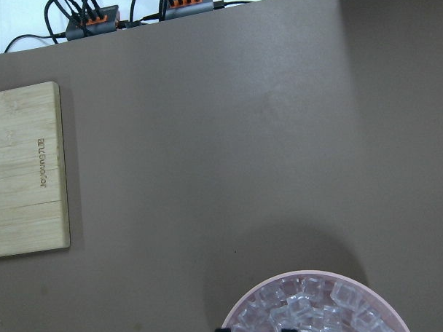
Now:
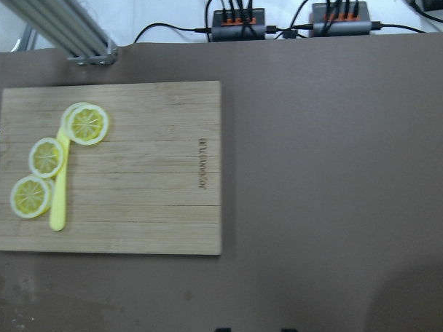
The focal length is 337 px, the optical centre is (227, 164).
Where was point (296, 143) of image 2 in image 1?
[131, 129]
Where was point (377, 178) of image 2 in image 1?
[208, 152]
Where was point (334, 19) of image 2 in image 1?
[180, 4]
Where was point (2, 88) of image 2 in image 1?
out of view
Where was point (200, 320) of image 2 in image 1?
[56, 313]
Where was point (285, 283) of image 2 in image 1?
[131, 266]
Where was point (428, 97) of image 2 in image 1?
[249, 67]
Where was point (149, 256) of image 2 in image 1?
[6, 259]
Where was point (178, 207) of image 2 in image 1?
[23, 207]
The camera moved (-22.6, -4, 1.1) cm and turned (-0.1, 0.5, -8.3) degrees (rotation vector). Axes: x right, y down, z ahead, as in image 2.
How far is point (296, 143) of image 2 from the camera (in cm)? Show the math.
Same point in image 1: (131, 129)
Lens distortion: small
Corrected for the turn = (131, 129) rotated by (0.1, -0.5, 8.3) degrees = (134, 115)
Disparity in x = 134 − 296 = -162 px
Pixels from centre = 134 − 227 = -93 px
Depth = (focal length × move right − pixels from centre × move ahead) / disparity = (337 × (-22.6) − (-93) × 1.1) / (-162) = (-7616.2 − (-102.3)) / (-162) = -7513.9 / (-162) = 46.4 cm
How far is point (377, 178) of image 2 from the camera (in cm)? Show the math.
Same point in image 1: (208, 152)
Lens distortion: small
Corrected for the turn = (208, 152) rotated by (0.1, -0.5, 8.3) degrees = (207, 149)
Disparity in x = 207 − 377 = -170 px
Pixels from centre = 207 − 227 = -20 px
Depth = (focal length × move right − pixels from centre × move ahead) / disparity = (337 × (-22.6) − (-20) × 1.1) / (-170) = (-7616.2 − (-22)) / (-170) = -7594.2 / (-170) = 44.7 cm
